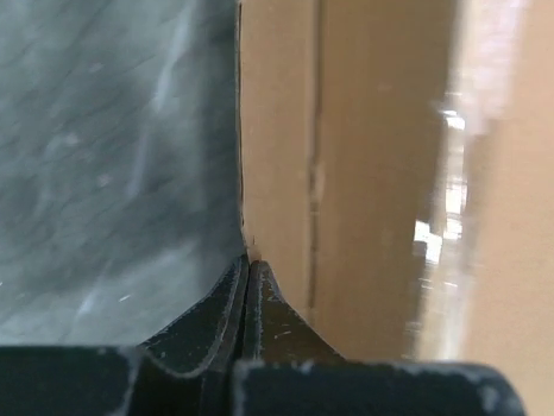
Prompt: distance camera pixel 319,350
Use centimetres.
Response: approx. 8.0 centimetres

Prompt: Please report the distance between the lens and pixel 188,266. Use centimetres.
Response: approx. 17.4 centimetres

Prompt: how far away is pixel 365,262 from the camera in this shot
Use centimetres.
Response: approx. 16.9 centimetres

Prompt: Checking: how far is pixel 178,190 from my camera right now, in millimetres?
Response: approx. 163 millimetres

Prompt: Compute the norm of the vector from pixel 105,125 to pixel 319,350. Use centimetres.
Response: approx. 10.1 centimetres

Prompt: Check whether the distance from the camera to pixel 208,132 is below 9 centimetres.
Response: no

